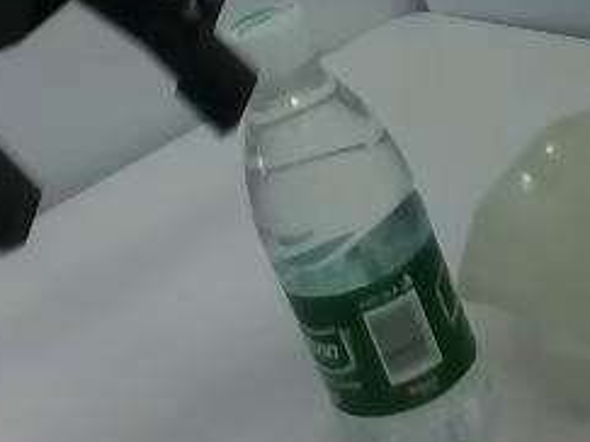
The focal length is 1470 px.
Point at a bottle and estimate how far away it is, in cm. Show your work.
Position in the image: (343, 219)
Edges: (275, 267), (423, 205)
Size in the image = √((423 − 275)² + (267 − 205)²) = 160 px
Real size ≈ 5.7 cm
Distance from the camera = focal length × real size ÷ size in the image = 1470 × 5.7 ÷ 160 = 52.4 cm
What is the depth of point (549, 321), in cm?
54.0
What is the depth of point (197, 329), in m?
0.71
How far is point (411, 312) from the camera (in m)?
0.52
